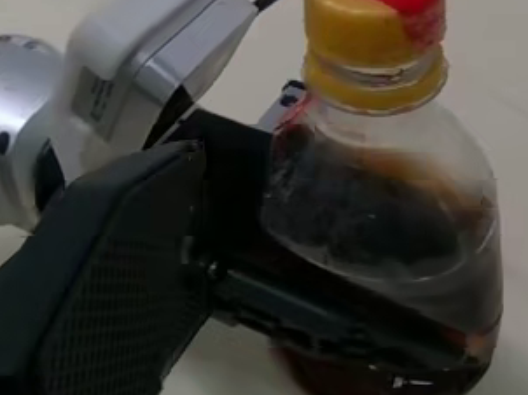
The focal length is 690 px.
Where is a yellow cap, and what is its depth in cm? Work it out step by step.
Pixel: (373, 28)
Endpoints: (305, 27), (446, 27)
Apparent size = 446 - 305 = 141 px
True size ≈ 2.8 cm
Depth = focal length × true size / apparent size = 690 × 2.8 / 141 = 13.7 cm
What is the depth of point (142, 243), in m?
0.08
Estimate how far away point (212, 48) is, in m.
0.17
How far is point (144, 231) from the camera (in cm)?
8.0
